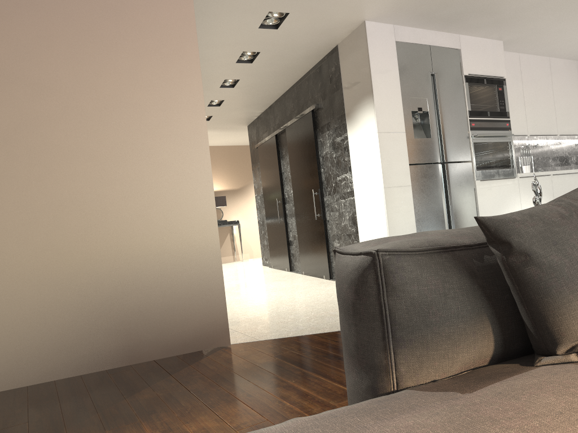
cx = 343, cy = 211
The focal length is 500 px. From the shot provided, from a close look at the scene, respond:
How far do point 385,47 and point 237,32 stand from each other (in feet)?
4.47

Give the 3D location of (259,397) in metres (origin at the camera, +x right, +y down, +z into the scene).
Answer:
(-0.37, 0.82, 2.19)

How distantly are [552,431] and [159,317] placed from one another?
2.77m

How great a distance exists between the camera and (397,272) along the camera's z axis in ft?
3.54

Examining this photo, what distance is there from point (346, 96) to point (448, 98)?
1033 mm

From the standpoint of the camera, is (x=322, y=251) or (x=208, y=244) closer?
(x=208, y=244)

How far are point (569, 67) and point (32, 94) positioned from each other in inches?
247

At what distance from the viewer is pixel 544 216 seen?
1.06 m

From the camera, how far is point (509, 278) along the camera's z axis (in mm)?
1042

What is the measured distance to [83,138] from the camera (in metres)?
2.94

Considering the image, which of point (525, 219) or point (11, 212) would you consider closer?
point (525, 219)

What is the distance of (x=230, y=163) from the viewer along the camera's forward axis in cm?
1074

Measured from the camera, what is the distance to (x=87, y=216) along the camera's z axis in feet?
9.59

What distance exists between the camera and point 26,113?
9.27ft

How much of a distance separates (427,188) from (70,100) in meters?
3.11

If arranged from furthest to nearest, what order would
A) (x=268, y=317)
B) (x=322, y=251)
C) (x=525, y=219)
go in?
(x=322, y=251)
(x=268, y=317)
(x=525, y=219)

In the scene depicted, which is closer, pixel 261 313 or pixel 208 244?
pixel 208 244

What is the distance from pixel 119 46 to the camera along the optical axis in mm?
3038

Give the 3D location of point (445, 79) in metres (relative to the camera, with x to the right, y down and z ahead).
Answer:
(1.03, -1.34, 5.04)

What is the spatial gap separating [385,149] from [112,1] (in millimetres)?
2464

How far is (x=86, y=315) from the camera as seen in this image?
2.90 meters

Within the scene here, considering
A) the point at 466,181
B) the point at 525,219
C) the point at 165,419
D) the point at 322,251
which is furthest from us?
the point at 322,251

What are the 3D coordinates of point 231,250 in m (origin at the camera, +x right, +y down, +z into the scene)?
(-2.40, 0.82, 10.63)
